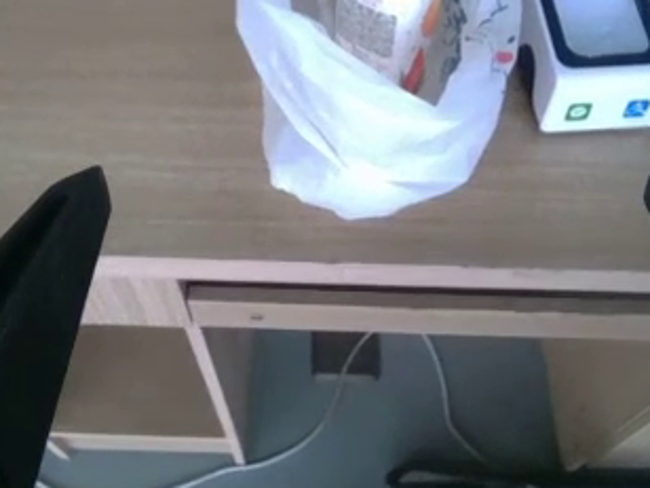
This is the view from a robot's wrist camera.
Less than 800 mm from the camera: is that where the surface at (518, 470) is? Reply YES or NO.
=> NO
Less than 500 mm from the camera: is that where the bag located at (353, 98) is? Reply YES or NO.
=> YES
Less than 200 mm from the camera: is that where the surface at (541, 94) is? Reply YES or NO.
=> NO
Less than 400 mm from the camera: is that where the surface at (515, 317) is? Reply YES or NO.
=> NO
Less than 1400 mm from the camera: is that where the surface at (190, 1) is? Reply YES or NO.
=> YES
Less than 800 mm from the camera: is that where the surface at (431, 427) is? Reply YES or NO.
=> NO
